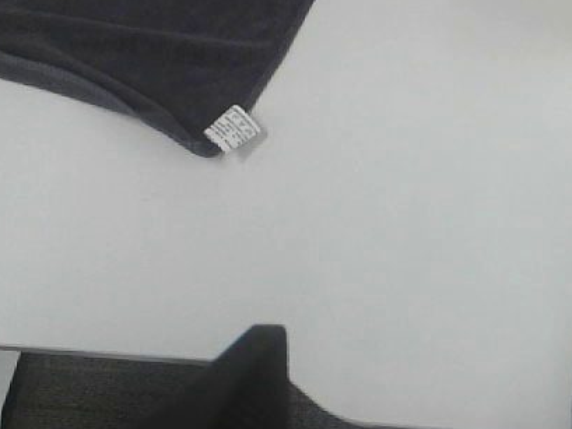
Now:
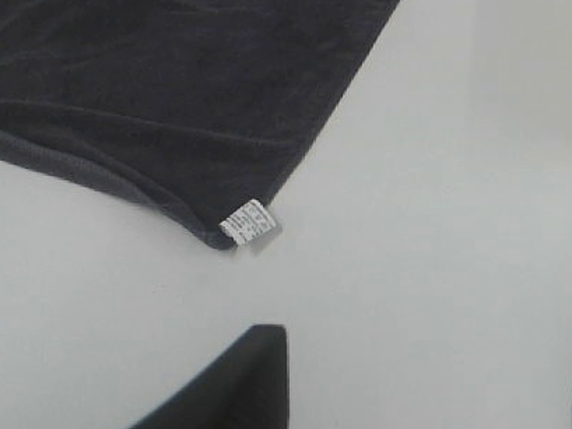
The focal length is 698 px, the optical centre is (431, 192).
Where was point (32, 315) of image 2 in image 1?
[28, 227]
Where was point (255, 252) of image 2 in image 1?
[241, 158]
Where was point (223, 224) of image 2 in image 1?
[207, 132]
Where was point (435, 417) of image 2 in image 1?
[425, 311]
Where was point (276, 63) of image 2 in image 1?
out of view
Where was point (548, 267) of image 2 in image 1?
[531, 165]
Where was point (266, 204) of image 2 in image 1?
[249, 110]
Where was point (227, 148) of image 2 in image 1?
[204, 52]
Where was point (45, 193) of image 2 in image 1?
[24, 104]
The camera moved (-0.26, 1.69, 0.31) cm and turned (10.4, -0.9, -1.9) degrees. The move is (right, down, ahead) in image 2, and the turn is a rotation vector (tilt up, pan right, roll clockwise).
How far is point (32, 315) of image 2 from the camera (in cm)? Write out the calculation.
Match in image 1: (28, 227)
Lens distortion: too large to triangulate
Depth ≈ 39.7 cm
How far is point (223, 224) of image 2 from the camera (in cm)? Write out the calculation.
Match in image 1: (207, 132)
Lens distortion: small
With the camera's turn undone = (207, 132) rotated by (-10.4, 0.9, 1.9) degrees = (219, 252)
Shift in y = 252 − 224 = 28 px
Pixels from centre = 252 − 192 = 60 px
Depth = (focal length × move down − pixels from centre × move ahead) / shift = (698 × 1.69 − 60 × 0.31) / 28 = (1179.62 − 18.6) / 28 = 1161.02 / 28 = 41.5 cm
